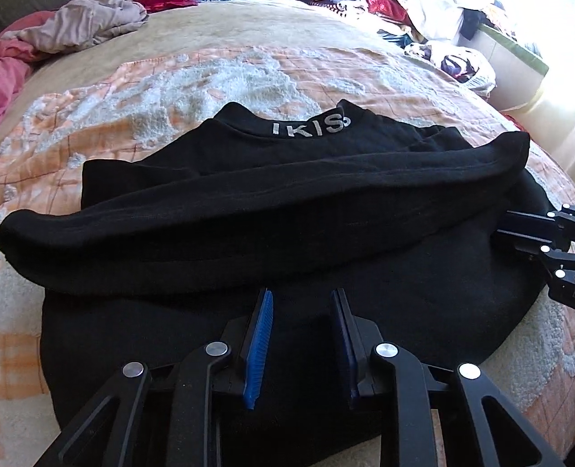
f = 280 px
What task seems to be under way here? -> Folding or spreading out clothing
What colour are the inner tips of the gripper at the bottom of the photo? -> The one on the left looks blue along its edge, and the rest is black.
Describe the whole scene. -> A black garment with pale lettering near its neckline lies partly folded on a patterned, quilted cover. Black gripper fingers reach in from the bottom edge, and part of another black gripper shows at the right. Other fabric items in pink, red, grey and white are bunched up in the background.
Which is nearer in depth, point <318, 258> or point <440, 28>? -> Closer: point <318, 258>
